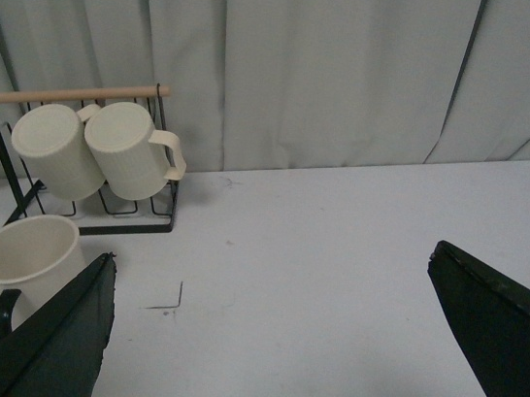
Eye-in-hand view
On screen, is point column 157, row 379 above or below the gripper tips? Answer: below
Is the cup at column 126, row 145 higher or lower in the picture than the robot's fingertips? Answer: higher
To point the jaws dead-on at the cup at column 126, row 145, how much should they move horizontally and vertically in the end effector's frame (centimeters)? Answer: left by 11.3cm, down by 11.2cm
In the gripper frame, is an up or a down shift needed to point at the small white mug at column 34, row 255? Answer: down
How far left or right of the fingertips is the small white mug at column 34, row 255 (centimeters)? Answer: left by 21.1cm
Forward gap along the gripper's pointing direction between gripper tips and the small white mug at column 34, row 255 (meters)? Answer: 0.230m
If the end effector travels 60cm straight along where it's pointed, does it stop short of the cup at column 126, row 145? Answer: no
